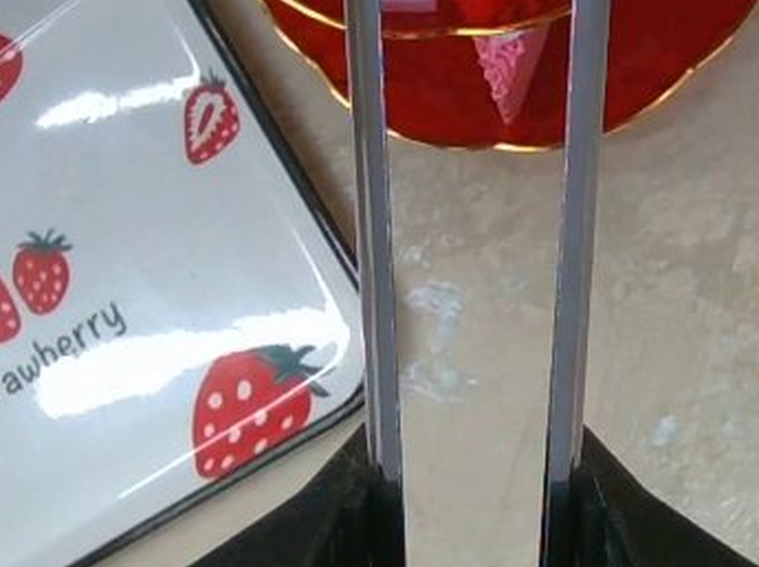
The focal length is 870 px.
The pink sweet at [507, 58] sits, compared with the strawberry tray at [62, 299], to the right in the photo.
The way the strawberry tray at [62, 299] must go, vertically in the frame, to land at the pink sweet at [507, 58] is up.
